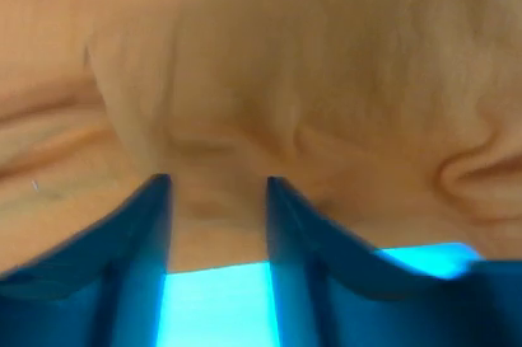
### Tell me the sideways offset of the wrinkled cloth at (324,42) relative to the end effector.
right 3.7 cm

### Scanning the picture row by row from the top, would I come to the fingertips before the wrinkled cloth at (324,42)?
no

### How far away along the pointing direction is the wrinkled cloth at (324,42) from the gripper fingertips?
4.1 cm

